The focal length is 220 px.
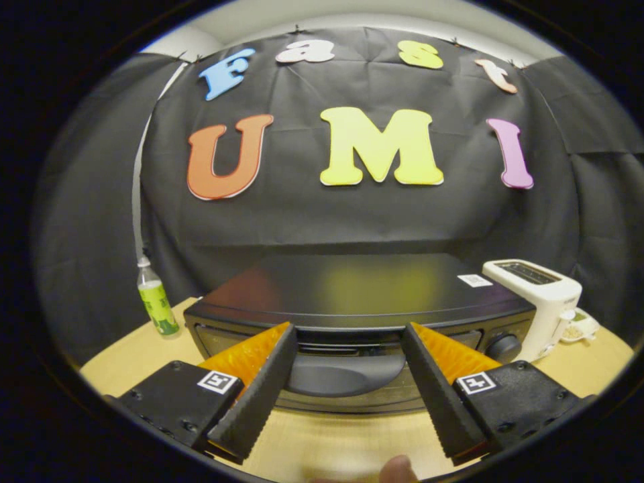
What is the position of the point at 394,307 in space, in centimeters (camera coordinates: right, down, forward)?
(5.9, 6.3, 16.5)

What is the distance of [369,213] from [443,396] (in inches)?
20.68

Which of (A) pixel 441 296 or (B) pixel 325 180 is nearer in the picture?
(A) pixel 441 296

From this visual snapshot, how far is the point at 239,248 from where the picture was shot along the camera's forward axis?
57.5cm

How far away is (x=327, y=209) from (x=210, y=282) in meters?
0.437

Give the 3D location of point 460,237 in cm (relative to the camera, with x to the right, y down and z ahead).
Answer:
(38.9, -1.4, 52.1)

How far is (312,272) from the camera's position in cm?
27.5

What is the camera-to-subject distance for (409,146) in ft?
1.741

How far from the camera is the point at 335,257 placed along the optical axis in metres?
0.347

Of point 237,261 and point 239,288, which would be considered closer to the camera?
point 239,288

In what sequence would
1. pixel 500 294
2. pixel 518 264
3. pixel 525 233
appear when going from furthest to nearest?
1. pixel 525 233
2. pixel 518 264
3. pixel 500 294

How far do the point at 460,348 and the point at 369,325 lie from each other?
69 millimetres

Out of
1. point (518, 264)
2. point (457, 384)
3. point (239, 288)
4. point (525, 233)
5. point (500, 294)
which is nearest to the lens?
point (457, 384)

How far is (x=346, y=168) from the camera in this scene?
0.551 metres

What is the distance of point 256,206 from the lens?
568 mm

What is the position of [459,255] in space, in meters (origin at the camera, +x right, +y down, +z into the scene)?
(0.391, 0.047, 0.529)

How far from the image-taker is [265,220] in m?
0.569

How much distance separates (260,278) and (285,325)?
130mm

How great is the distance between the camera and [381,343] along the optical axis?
0.136m

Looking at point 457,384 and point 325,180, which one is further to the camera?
point 325,180

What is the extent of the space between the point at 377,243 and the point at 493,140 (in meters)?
0.584

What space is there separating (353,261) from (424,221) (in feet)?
1.067

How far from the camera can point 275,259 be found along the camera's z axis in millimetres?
351
